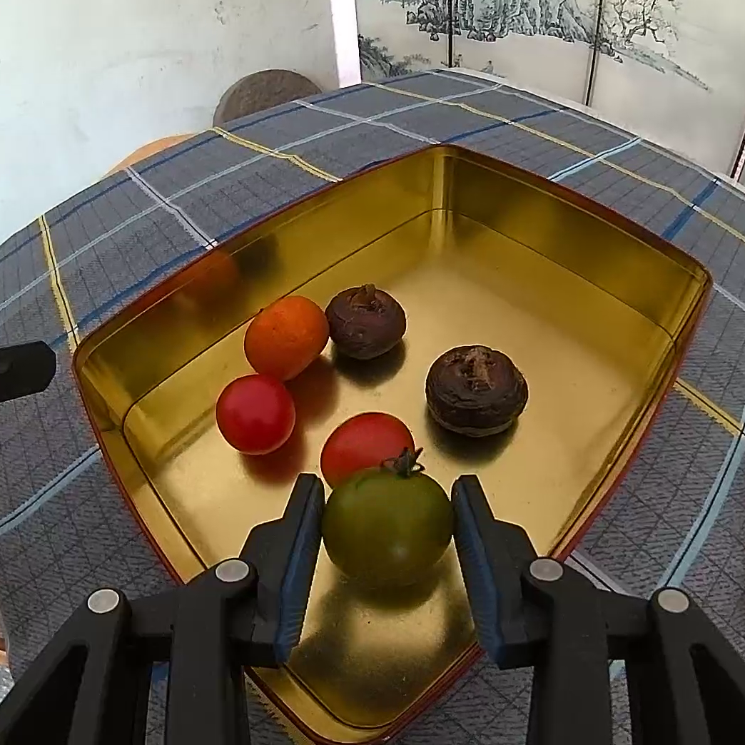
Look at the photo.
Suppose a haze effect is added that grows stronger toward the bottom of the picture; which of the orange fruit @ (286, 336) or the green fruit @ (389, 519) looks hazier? the green fruit
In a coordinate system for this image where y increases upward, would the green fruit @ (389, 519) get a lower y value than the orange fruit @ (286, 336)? yes
